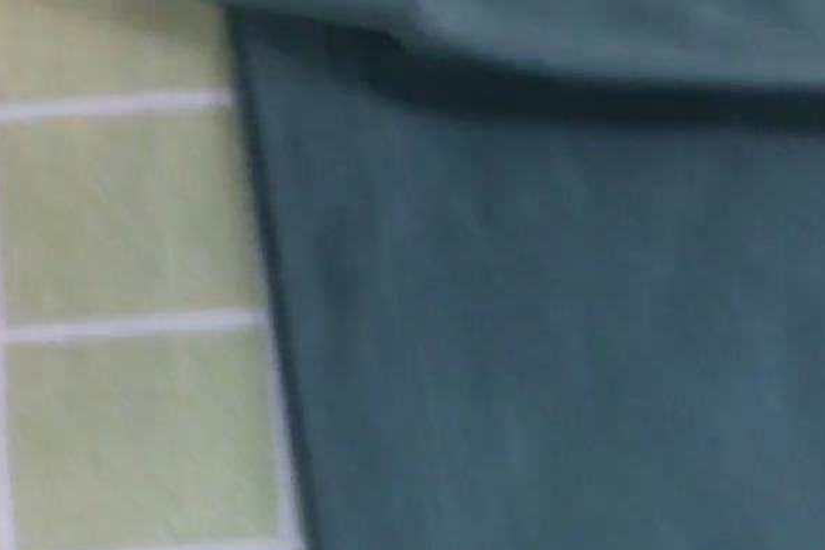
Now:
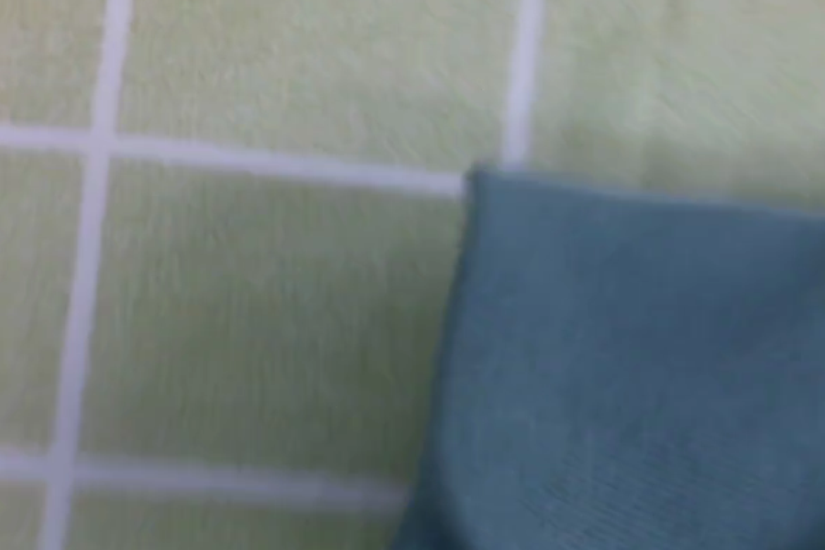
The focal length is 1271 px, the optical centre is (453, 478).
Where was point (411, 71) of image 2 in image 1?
out of view
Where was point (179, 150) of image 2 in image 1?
out of view
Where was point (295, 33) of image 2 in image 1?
out of view
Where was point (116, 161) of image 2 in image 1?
out of view
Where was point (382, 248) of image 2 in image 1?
out of view
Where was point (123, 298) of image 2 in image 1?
out of view
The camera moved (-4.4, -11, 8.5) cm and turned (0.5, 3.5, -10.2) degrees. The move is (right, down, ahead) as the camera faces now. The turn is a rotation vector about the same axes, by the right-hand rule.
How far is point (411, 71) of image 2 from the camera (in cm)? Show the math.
Same point in image 1: out of view, so can't triangulate
Depth ≈ 15.2 cm
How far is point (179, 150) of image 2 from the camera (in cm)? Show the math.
Same point in image 1: out of view, so can't triangulate
Depth ≈ 14.8 cm
